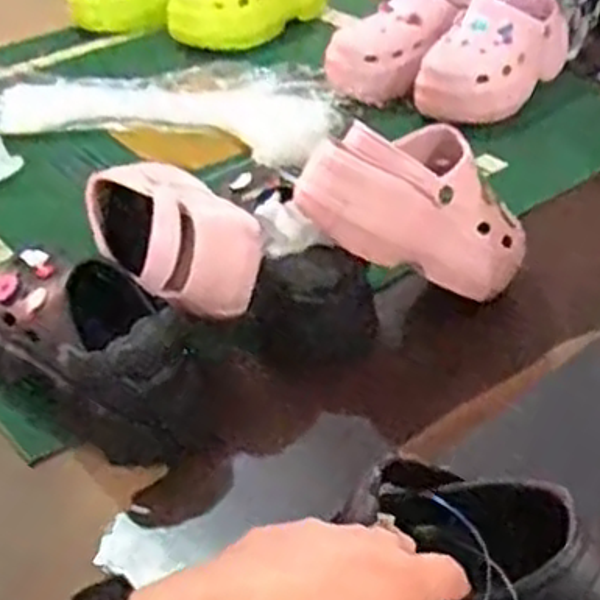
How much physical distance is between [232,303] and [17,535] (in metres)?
0.25

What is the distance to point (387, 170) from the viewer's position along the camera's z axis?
0.76 metres

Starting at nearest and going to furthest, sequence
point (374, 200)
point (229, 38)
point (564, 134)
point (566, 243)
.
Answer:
point (374, 200)
point (566, 243)
point (564, 134)
point (229, 38)

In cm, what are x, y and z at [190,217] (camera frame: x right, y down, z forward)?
(-8.6, -6.4, 79.1)

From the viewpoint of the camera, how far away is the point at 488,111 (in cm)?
118.4

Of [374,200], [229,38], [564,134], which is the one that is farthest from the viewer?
[229,38]

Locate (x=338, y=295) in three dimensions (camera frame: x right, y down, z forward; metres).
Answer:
(0.035, -0.003, 0.844)

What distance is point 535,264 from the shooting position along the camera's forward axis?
37.56 inches

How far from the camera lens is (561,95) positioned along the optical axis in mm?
1190

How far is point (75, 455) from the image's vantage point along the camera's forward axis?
0.76 meters

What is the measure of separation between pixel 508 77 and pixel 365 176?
515 millimetres

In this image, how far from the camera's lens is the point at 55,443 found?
779 mm

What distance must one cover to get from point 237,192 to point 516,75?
45.4cm

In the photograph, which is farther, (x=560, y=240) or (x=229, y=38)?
(x=229, y=38)

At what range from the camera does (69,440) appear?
30.38 inches

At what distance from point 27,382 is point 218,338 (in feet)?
0.53

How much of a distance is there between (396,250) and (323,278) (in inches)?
3.64

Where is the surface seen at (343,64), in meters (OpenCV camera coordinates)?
(0.056, -0.282, 1.203)

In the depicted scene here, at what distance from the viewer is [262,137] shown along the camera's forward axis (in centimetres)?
116.2

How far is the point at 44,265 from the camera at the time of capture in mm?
845

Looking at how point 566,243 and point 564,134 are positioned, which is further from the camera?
point 564,134

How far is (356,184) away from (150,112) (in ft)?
1.82

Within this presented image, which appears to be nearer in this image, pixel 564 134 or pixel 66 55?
pixel 564 134
